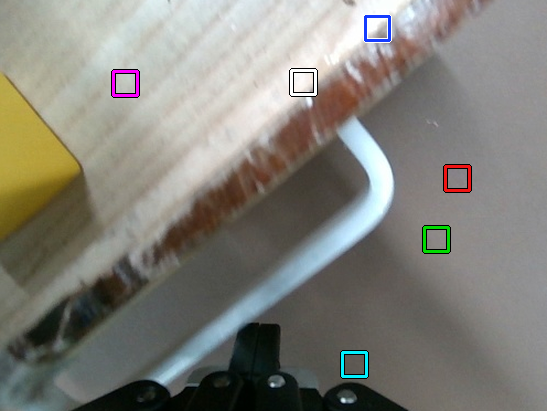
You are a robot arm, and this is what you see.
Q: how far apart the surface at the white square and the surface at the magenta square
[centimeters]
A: 6.9 cm
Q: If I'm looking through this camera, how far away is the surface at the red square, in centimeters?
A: 26.4 cm
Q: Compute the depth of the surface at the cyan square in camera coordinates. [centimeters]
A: 30.7 cm
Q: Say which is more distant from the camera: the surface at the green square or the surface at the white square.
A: The surface at the green square
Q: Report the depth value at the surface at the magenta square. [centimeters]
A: 16.4 cm
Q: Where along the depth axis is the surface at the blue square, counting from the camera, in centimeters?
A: 8.6 cm
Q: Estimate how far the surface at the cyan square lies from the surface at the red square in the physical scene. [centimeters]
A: 14.8 cm
